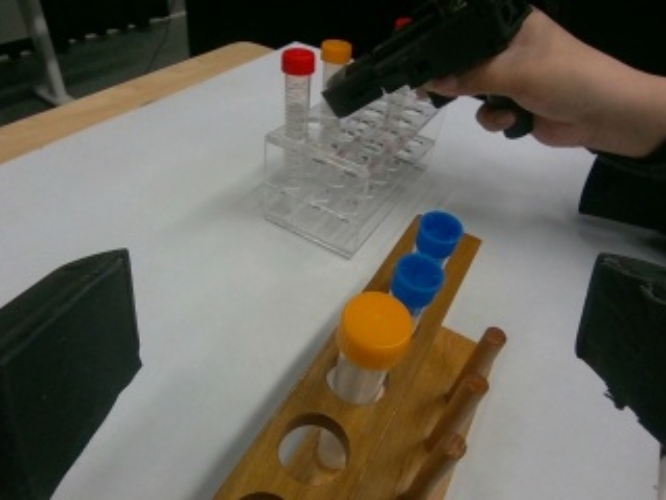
From the viewpoint of this photo, point (130,476) is 8 inches away.
Relative to the camera, point (248,136) sits at a depth of 18 inches.
From the lens, point (140,298) is about 11 inches away.
Given point (650,461) and point (519,80), the farther one from the lens is point (519,80).
The camera sees point (427,165) at a depth of 17 inches.
